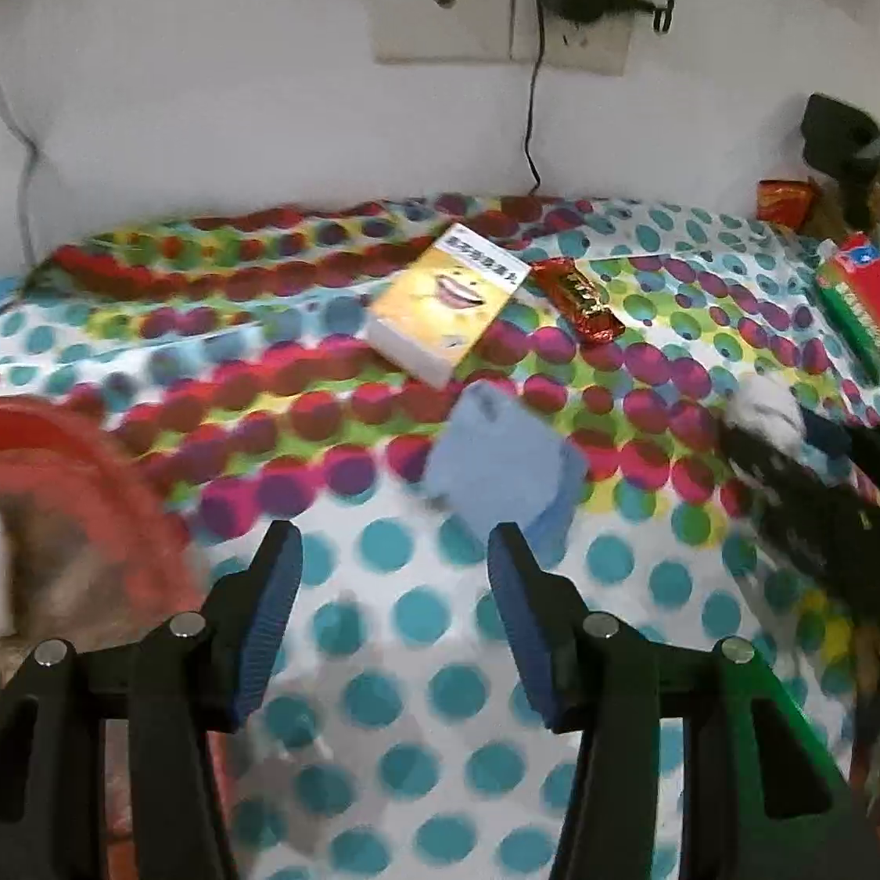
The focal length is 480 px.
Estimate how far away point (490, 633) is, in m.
0.178
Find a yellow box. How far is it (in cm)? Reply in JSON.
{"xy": [449, 302], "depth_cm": 23.3}
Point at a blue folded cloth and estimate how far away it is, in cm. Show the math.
Pixel: (504, 474)
Endpoints: (467, 531), (551, 427)
Span in the image = √((551 - 467)² + (531 - 427)²) = 134 px
Actual span ≈ 5.4 cm
Depth = focal length · actual span / span in the image = 480 · 5.4 / 134 = 19.3 cm
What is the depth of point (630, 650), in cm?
6.5
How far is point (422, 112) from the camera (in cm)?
27.6
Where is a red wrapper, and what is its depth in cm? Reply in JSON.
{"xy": [582, 298], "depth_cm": 25.4}
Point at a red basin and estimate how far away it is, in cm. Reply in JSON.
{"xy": [11, 458], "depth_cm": 22.4}
